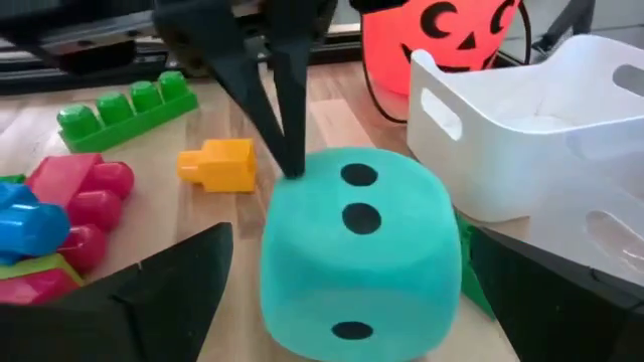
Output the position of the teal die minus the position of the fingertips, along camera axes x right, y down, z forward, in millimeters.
[3, 6, 10]
